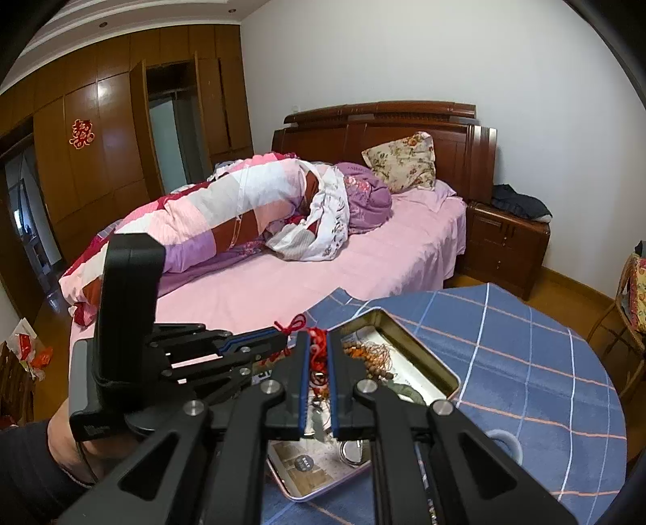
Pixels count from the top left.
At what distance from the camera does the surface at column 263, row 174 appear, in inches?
30.4 in or so.
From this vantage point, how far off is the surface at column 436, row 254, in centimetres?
Close to 90.4 cm.
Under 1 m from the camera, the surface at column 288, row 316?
yep
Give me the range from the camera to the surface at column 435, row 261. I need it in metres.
Depth: 0.903 m.
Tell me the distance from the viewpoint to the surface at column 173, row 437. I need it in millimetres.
51 mm from the camera.
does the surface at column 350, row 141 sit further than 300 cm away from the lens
nope
